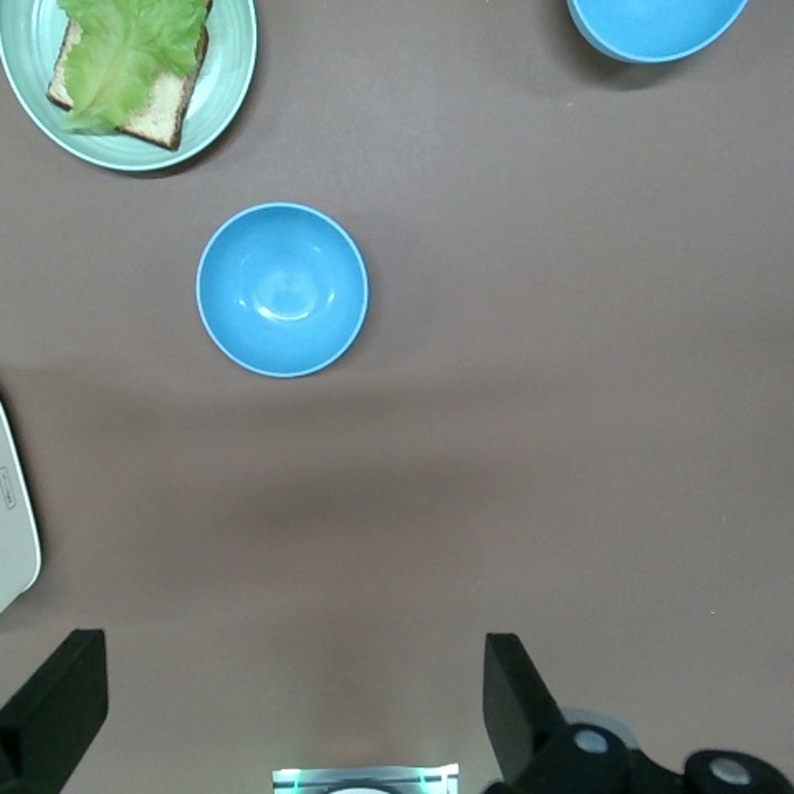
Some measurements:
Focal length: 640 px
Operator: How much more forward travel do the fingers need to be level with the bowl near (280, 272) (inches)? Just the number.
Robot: 14.9
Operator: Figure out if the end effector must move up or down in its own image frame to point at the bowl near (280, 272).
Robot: up
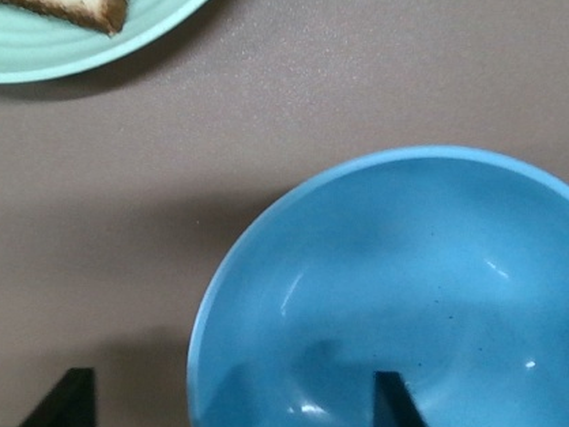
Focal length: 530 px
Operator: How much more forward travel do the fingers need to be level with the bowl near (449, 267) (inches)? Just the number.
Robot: 0.7
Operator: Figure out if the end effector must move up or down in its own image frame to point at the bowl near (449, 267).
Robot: up
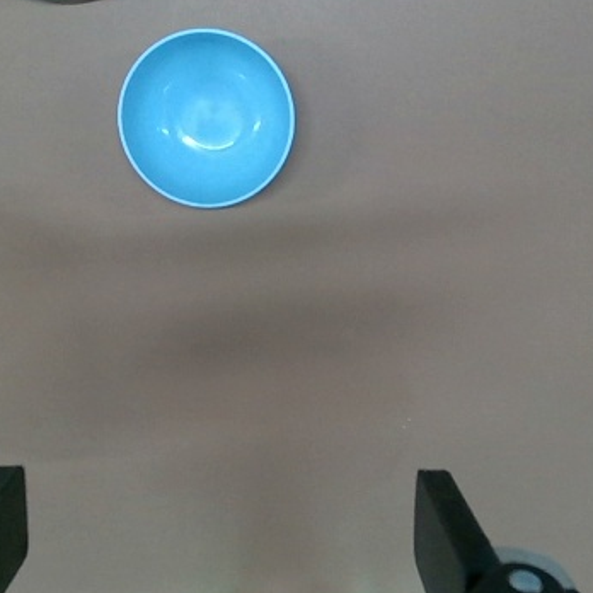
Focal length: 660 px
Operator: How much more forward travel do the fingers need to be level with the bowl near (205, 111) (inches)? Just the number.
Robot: 15.1
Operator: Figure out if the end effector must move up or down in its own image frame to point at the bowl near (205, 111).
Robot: up
